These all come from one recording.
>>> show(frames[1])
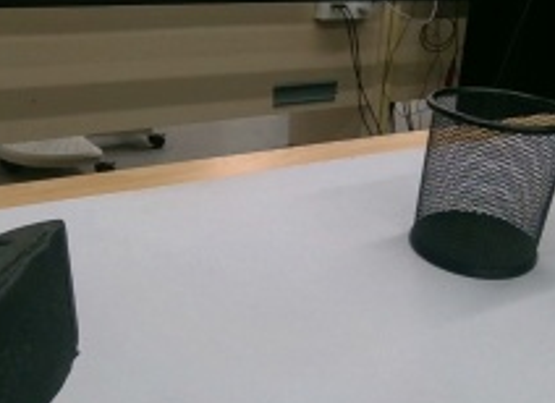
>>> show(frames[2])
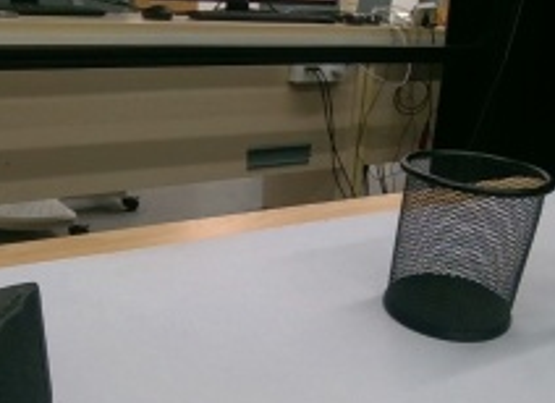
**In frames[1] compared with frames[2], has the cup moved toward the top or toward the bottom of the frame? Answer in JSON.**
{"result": "toward the top"}

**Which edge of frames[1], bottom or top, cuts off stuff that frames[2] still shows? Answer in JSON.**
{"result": "top"}

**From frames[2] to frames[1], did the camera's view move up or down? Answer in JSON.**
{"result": "down"}

